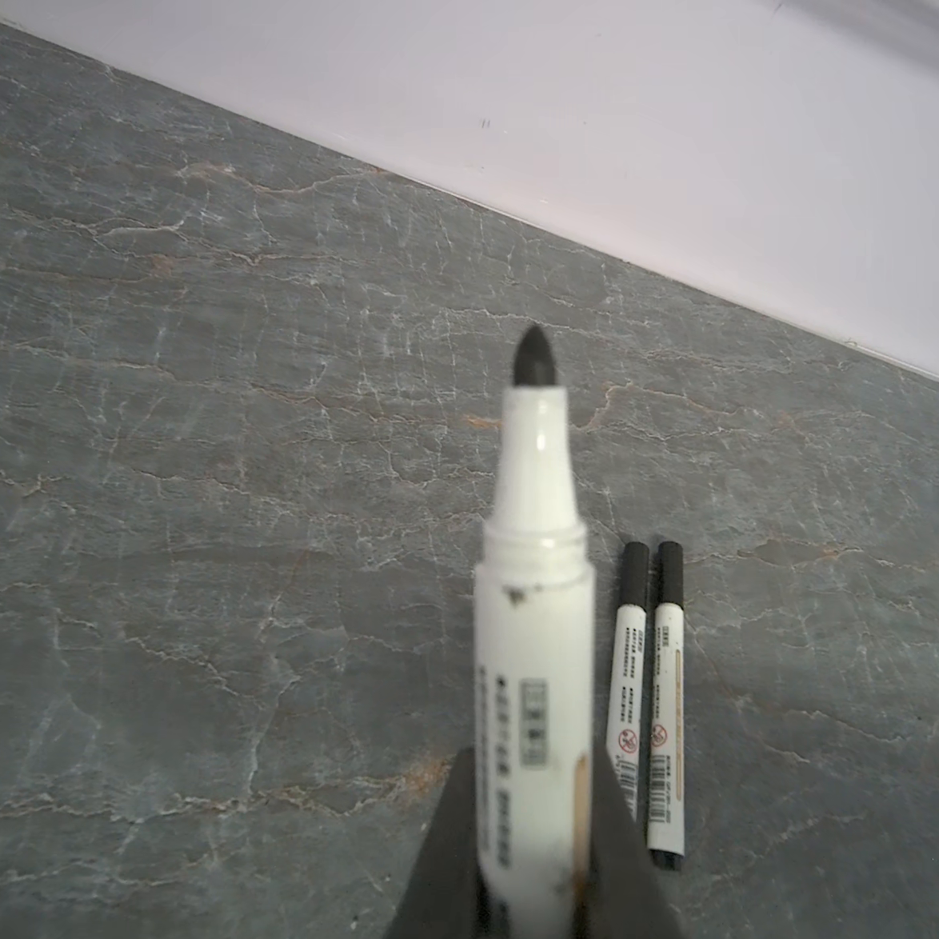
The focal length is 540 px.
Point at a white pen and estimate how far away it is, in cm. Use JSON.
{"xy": [532, 571], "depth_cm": 5.6}
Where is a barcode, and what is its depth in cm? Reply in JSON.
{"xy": [660, 757], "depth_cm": 23.0}
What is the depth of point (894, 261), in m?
0.430
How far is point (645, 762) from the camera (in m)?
0.237
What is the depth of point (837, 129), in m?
0.373
